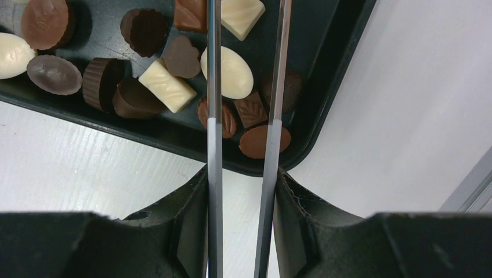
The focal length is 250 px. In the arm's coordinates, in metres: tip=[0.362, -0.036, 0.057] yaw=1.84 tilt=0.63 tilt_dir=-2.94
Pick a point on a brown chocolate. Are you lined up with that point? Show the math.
Brown chocolate: pixel (48, 15)
Spot straight below the gripper: (240, 152)
Error right in the image: about -0.116 m
Error up in the image: about 0.089 m
Image right, in the arm's axes = (cos(yaw), sin(yaw)) = (cos(1.84), sin(1.84)) = (-0.266, 0.964)
Image up, in the arm's axes = (-sin(yaw), cos(yaw)) = (-0.964, -0.266)
Move = error right * image right + error up * image up = -0.116 * (-0.266, 0.964) + 0.089 * (-0.964, -0.266) = (-0.055, -0.135) m
Goal = tip + move = (0.362, -0.036) + (-0.055, -0.135) = (0.307, -0.171) m
Distance to move = sqrt((-0.055)^2 + (-0.135)^2) = 0.146 m
Lined up (within 0.02 m)? 0.146 >= 0.02, so no
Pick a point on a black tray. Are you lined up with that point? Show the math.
Black tray: pixel (328, 23)
Spot straight below the gripper: (240, 152)
Error right in the image: about 0.062 m
Error up in the image: about 0.088 m
Image right, in the arm's axes = (cos(yaw), sin(yaw)) = (cos(1.84), sin(1.84)) = (-0.266, 0.964)
Image up, in the arm's axes = (-sin(yaw), cos(yaw)) = (-0.964, -0.266)
Move = error right * image right + error up * image up = 0.062 * (-0.266, 0.964) + 0.088 * (-0.964, -0.266) = (-0.101, 0.036) m
Goal = tip + move = (0.362, -0.036) + (-0.101, 0.036) = (0.261, 0.000) m
Distance to move = sqrt((-0.101)^2 + 0.036^2) = 0.107 m
Lined up (within 0.02 m)? 0.107 >= 0.02, so no
